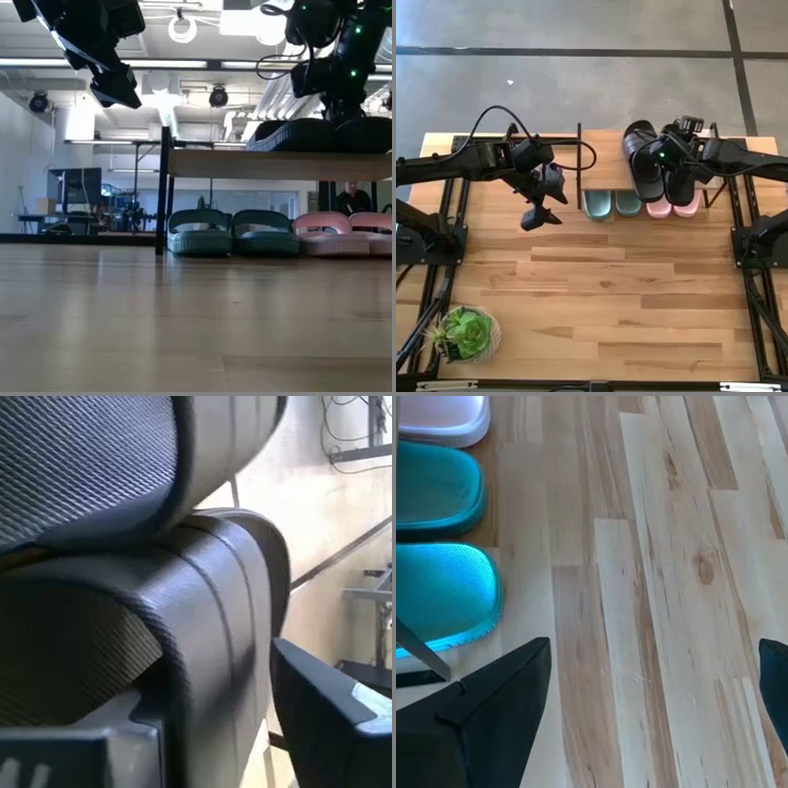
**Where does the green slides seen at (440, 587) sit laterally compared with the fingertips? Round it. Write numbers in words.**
Left six inches

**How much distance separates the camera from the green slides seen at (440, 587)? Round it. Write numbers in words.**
Ten inches

